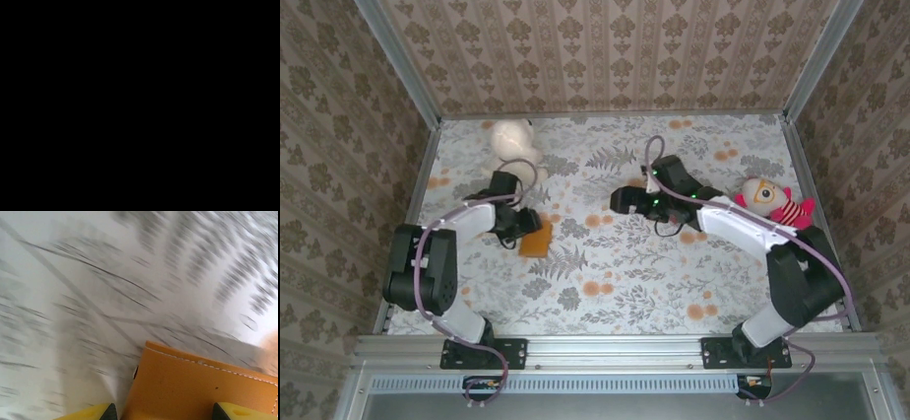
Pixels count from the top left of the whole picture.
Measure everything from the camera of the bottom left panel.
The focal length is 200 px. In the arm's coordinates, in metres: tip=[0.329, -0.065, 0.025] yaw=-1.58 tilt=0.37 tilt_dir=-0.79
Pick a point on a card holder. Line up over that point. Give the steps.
Card holder: pixel (200, 384)
Going straight down, the gripper lands at: (164, 412)
Gap right in the picture: about 0.015 m
Gap up in the picture: about 0.014 m
Picture right, in the arm's axes = (cos(yaw), sin(yaw)) = (cos(-1.58), sin(-1.58)) = (-0.009, -1.000)
Picture up, in the arm's axes = (-sin(yaw), cos(yaw)) = (1.000, -0.009)
Move = gap right * picture right + gap up * picture up = 0.015 * (-0.009, -1.000) + 0.014 * (1.000, -0.009) = (0.014, -0.015) m
New position = tip + move = (0.329, -0.065) + (0.014, -0.015) = (0.343, -0.080) m
Length of the move = sqrt(0.014^2 + (-0.015)^2) = 0.021 m
Already lined up (within 0.02 m)? 0.021 >= 0.02, so no
